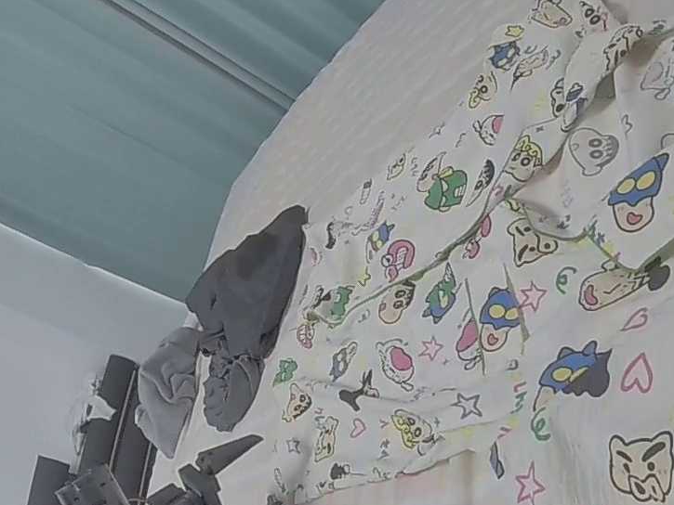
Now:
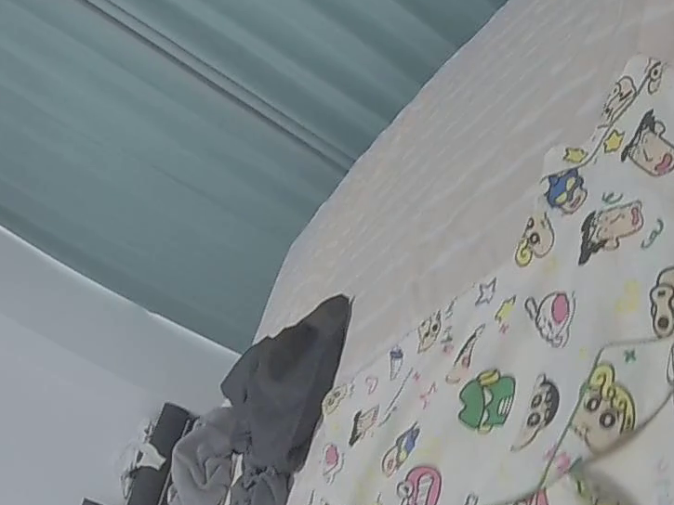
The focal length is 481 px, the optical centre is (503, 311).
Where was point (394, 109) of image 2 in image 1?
[334, 48]
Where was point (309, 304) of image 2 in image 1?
[266, 217]
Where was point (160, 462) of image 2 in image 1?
[111, 408]
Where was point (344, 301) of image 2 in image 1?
[300, 210]
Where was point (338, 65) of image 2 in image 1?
[279, 8]
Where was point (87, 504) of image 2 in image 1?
[42, 461]
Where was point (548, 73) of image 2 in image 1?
[480, 8]
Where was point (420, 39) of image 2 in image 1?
out of view
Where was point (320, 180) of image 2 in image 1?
[260, 121]
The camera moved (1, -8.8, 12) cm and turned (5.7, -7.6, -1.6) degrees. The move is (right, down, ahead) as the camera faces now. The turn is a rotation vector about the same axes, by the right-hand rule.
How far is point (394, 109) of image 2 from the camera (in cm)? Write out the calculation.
Same point in image 1: (334, 48)
Lens distortion: too large to triangulate
Depth by eye ≈ 163.7 cm
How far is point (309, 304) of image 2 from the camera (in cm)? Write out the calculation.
Same point in image 1: (266, 217)
Lens distortion: too large to triangulate
Depth by eye ≈ 100.0 cm
